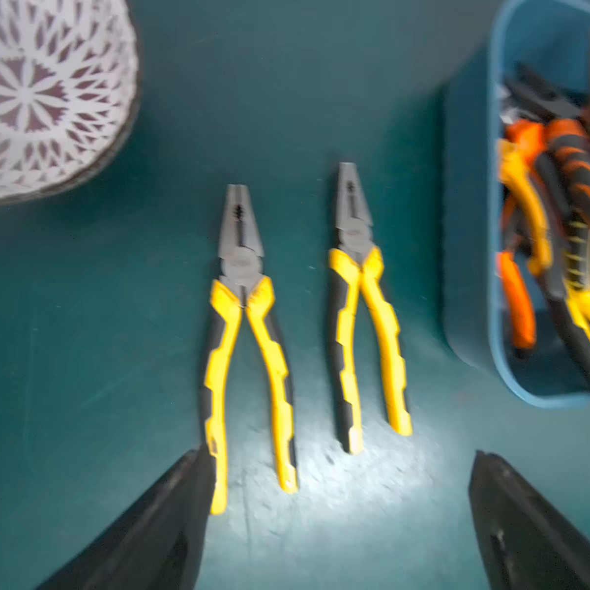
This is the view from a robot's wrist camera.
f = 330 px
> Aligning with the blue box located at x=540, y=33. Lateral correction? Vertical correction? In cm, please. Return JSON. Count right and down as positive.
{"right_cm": 13.8, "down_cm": -13.1}
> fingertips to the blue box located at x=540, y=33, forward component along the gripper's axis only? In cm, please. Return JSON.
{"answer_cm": 21.8}
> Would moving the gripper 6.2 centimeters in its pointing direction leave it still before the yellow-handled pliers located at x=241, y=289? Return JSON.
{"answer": true}
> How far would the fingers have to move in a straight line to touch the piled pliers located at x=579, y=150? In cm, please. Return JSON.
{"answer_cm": 23.1}
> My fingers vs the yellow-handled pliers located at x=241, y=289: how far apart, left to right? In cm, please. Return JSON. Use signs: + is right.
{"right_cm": -5.9}
